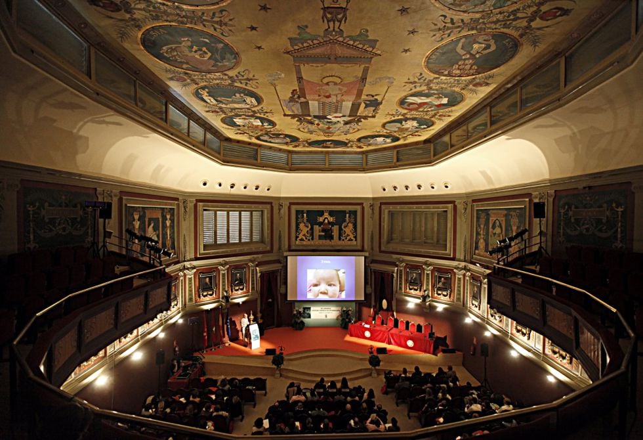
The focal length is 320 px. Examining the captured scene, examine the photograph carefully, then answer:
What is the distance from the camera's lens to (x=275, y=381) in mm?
12477

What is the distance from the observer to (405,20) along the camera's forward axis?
5211 mm

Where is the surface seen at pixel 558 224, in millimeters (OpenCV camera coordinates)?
(6550, 136, 8891)

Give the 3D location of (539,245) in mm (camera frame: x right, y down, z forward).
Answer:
(6452, 769, 9523)

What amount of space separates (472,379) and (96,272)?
13.1m

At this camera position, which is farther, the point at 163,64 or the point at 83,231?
the point at 83,231

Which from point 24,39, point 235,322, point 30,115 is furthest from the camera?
point 235,322

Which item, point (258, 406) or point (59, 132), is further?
point (258, 406)

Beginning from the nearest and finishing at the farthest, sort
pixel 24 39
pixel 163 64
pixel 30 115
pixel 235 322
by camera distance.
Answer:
pixel 24 39, pixel 30 115, pixel 163 64, pixel 235 322

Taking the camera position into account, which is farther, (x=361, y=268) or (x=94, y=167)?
(x=361, y=268)

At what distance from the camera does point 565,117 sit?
6375mm

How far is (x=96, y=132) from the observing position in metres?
7.07

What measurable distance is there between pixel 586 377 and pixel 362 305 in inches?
408

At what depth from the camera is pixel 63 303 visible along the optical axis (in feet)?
18.5

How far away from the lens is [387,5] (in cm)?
486

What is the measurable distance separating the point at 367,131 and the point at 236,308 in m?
10.1

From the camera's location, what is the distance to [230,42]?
230 inches

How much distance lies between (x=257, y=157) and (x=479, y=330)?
11.5 meters

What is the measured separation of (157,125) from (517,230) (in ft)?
36.6

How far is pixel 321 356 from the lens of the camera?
13867mm

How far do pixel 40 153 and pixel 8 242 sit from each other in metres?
1.85

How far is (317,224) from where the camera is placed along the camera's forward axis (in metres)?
17.0

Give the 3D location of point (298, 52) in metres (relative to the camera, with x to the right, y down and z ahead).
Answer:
(-0.44, -3.24, 6.23)
